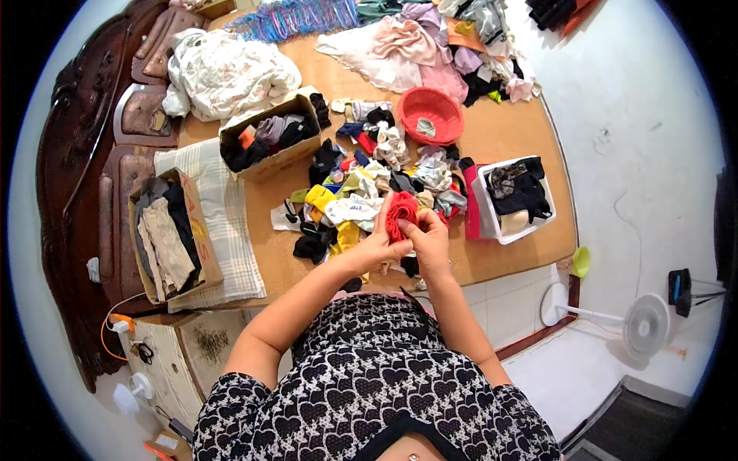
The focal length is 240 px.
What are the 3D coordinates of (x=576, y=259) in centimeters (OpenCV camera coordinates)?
(159.2, 24.3, 129.5)

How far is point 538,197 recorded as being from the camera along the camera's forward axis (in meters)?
0.695

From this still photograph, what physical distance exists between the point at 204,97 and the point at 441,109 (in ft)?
3.350

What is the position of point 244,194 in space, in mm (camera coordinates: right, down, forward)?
(-497, -130, 839)

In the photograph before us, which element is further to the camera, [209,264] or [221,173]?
[221,173]

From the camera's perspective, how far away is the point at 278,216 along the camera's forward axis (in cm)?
83.1

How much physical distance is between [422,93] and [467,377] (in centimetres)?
98.6

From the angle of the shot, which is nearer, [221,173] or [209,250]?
[209,250]

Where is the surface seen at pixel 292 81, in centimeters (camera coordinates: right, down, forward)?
(-33.7, -63.8, 85.0)

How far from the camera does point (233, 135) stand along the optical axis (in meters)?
0.662

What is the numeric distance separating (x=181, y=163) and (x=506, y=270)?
1458 mm

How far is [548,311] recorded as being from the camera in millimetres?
1472

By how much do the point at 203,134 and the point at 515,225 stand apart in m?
1.366

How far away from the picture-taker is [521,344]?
1.393 metres

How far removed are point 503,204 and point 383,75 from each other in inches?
29.56

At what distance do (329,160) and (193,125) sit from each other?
71.4cm

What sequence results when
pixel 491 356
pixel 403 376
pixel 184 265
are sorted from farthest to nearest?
1. pixel 184 265
2. pixel 491 356
3. pixel 403 376

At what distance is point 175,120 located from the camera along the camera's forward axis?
0.774m

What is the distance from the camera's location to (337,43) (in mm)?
900

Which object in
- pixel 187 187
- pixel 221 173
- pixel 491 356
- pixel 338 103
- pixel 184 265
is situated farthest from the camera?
pixel 338 103

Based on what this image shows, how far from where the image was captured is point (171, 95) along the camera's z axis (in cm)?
68.6

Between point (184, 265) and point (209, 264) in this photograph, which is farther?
point (209, 264)

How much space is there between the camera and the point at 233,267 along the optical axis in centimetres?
75.9
